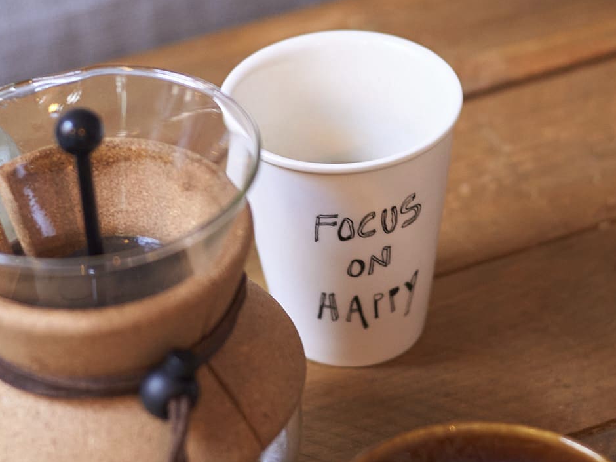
Operator: Would you say the white ceramic cup or the glass coffee pot is farther from the camera?
Robot: Given the white ceramic cup and the glass coffee pot, the farther one from the lens is the white ceramic cup.
Operator: How wide does the white ceramic cup measure?
Robot: The white ceramic cup is approximately 77 mm in width.
Operator: Estimate the real-world distance between the glass coffee pot at pixel 106,333 and the white ceramic cup at pixel 348,185.
Robot: The real-world distance between the glass coffee pot at pixel 106,333 and the white ceramic cup at pixel 348,185 is approximately 142 mm.
